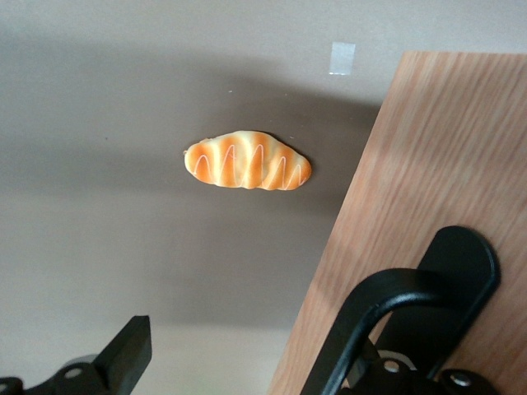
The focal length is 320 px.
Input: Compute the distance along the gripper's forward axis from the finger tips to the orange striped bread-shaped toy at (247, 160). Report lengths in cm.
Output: 17.2 cm
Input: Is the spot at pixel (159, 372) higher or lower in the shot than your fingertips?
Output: lower
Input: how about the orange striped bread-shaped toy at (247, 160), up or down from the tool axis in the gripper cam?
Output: up
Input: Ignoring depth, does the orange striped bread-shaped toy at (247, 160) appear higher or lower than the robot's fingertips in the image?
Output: higher
